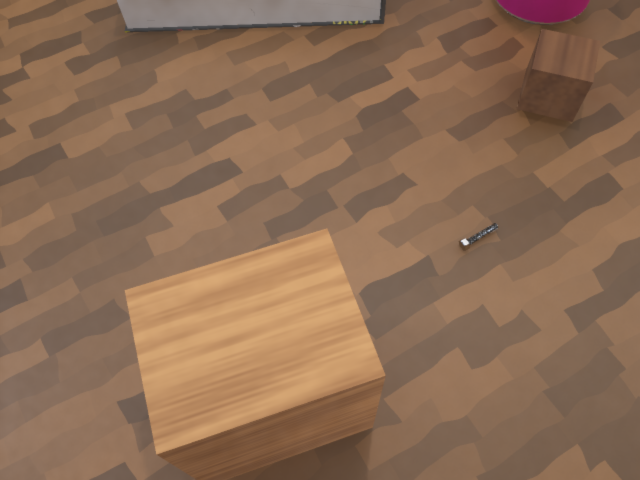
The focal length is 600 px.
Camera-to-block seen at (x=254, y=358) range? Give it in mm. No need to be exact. About 167mm
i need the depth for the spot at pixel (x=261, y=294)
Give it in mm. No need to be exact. About 176mm
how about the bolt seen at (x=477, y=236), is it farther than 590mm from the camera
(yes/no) No
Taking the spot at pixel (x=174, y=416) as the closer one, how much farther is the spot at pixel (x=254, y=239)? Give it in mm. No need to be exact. About 105mm
